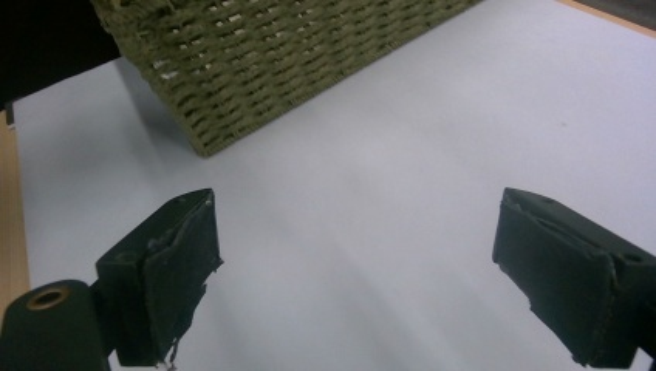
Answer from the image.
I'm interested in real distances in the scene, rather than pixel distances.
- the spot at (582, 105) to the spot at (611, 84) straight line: 3.4 centimetres
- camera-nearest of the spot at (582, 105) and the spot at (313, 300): the spot at (313, 300)
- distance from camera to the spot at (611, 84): 25.8 centimetres
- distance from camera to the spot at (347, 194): 23.6 centimetres
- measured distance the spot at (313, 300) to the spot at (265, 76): 16.1 centimetres
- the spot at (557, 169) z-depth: 22.5 centimetres
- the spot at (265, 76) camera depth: 24.7 centimetres
